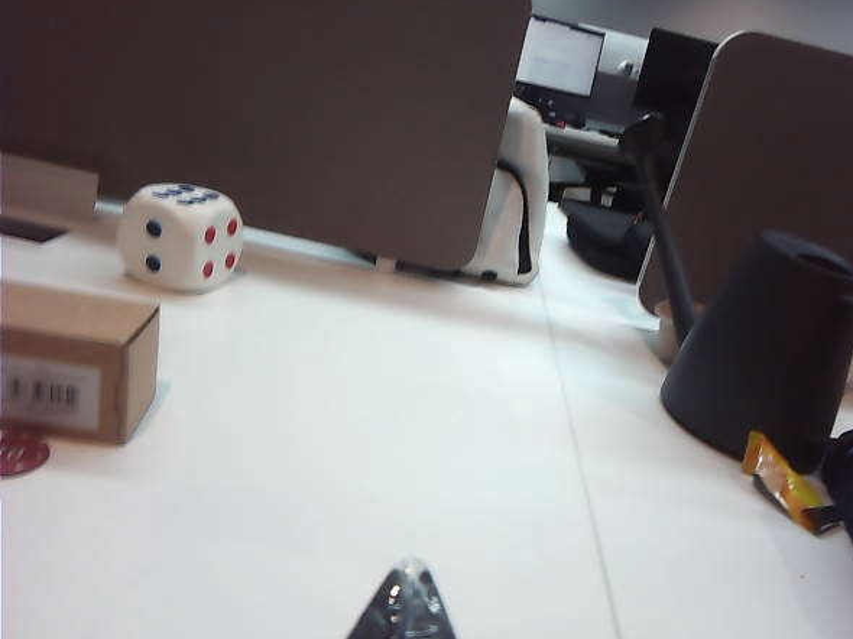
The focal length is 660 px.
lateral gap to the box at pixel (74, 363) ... 8.6 inches to the left.
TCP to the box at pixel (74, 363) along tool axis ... 9.3 inches.
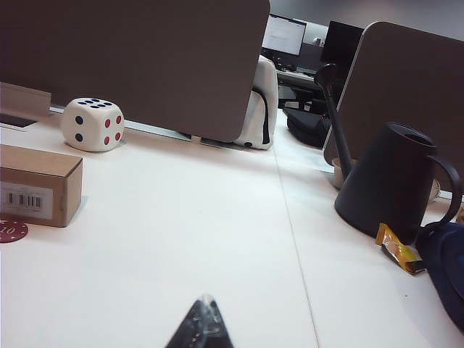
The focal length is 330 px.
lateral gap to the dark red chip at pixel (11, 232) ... 9.6 inches to the left.
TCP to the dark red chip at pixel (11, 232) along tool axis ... 8.2 inches.
